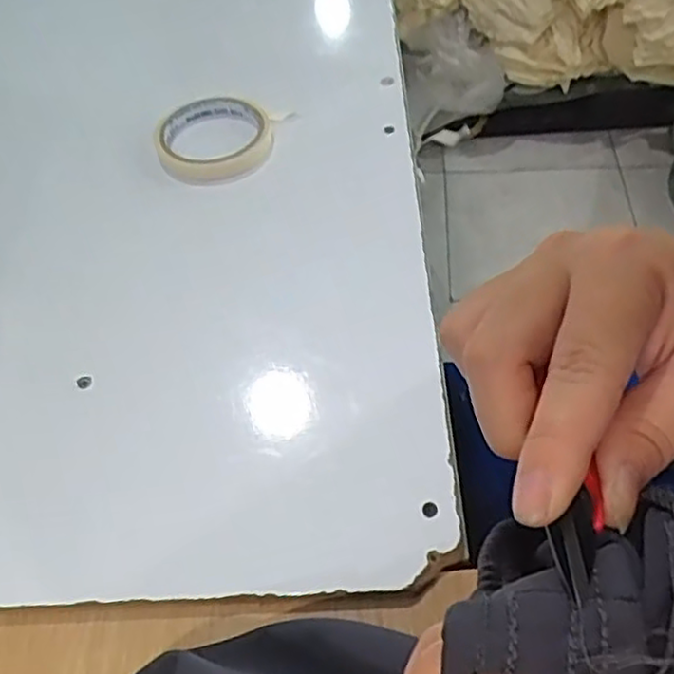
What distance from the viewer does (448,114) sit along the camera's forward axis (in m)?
1.649

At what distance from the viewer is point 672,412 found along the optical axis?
191mm

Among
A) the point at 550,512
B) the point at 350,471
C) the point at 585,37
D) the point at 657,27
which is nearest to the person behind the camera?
the point at 550,512

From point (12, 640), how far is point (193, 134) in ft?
1.316

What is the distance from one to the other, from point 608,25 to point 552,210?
1.332 ft

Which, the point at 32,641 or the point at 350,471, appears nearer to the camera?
the point at 32,641

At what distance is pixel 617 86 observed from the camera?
1.585 m

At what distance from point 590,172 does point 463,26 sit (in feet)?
1.465

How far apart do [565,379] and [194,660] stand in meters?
0.217

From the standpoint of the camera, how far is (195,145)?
0.591 metres

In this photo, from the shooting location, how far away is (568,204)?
162.7 centimetres

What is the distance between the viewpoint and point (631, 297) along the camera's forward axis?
188 mm

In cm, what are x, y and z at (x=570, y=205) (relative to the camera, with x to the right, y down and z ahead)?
(54.3, -30.6, 162.5)

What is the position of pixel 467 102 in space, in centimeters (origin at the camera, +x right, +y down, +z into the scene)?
(30.5, -54.6, 162.9)

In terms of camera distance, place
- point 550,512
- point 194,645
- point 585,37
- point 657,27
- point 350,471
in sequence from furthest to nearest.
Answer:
point 585,37 > point 657,27 > point 350,471 > point 194,645 > point 550,512

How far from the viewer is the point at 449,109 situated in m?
1.641

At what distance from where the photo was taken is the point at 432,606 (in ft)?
1.108

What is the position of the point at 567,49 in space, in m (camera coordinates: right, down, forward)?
(0.511, -0.638, 1.549)

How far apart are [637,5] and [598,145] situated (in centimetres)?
34.2

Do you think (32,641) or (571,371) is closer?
(571,371)

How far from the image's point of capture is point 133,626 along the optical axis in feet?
1.119

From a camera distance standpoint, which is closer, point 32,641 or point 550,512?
point 550,512

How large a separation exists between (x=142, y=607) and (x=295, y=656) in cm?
8.5
